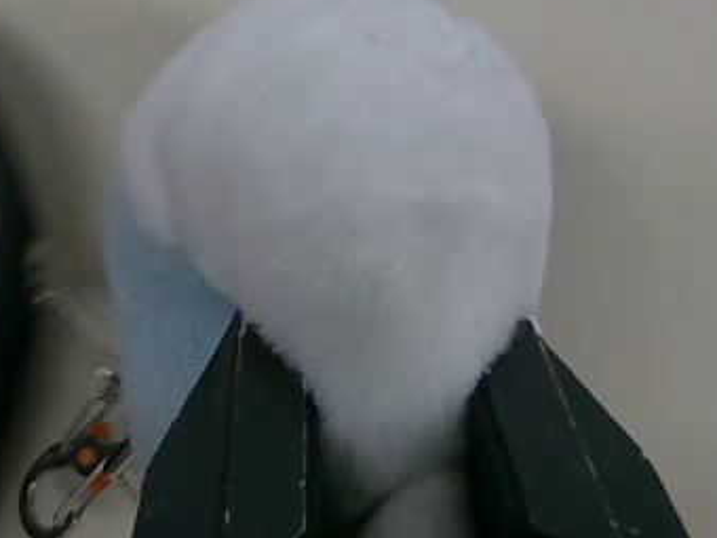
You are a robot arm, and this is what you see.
camera range to pixel (x=481, y=87): 8 cm
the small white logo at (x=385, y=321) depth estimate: not visible
fluffy white pompom pixel: (x=346, y=222)
